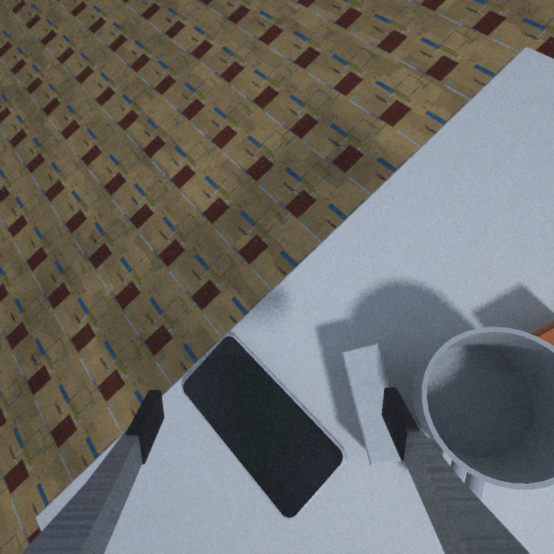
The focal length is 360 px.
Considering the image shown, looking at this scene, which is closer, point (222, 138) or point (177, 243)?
point (177, 243)

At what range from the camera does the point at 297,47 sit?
1291 millimetres

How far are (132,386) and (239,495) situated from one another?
887mm

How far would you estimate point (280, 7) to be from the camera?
137.2 cm

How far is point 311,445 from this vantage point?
298 millimetres

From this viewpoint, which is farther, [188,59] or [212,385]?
[188,59]

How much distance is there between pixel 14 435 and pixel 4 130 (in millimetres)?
1319

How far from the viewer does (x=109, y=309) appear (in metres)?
1.188

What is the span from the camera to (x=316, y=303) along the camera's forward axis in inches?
13.37

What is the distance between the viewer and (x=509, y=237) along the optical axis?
31.0 cm

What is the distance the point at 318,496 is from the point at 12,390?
1304 millimetres

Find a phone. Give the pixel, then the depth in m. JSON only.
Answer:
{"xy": [263, 426], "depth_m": 0.312}

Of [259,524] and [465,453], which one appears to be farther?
[259,524]

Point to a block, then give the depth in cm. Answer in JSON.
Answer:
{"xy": [370, 401], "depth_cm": 26.3}

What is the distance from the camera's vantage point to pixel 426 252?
32.5 cm

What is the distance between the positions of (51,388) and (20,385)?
13.4 centimetres

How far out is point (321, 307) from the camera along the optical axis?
337mm

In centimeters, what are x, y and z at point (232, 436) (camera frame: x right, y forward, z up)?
(-3.9, 31.7, -14.0)

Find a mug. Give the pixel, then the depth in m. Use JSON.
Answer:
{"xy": [491, 407], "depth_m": 0.275}

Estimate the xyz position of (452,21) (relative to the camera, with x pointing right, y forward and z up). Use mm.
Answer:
(559, 1147, 813)
